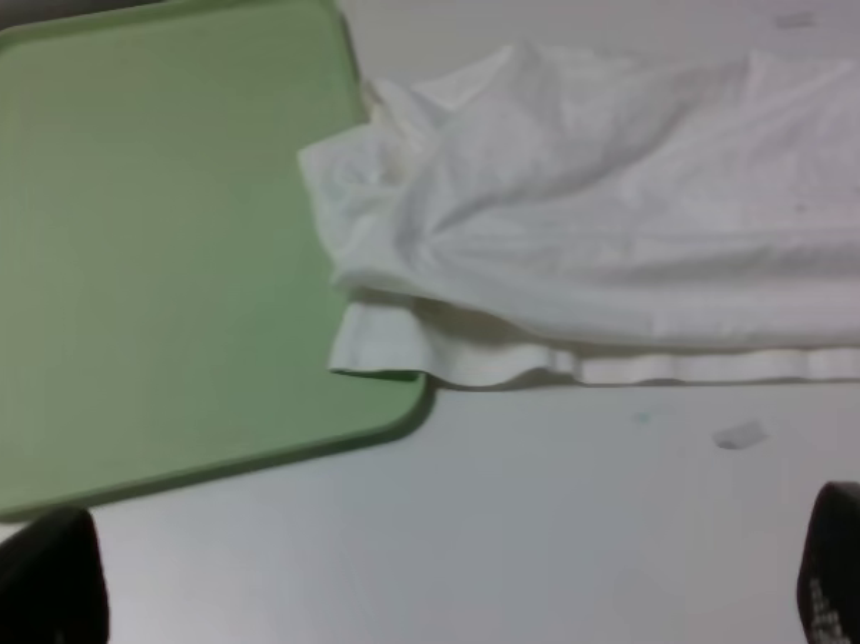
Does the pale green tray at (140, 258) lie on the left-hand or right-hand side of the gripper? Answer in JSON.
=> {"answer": "left"}
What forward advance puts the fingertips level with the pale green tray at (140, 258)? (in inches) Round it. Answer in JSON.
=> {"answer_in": 15}
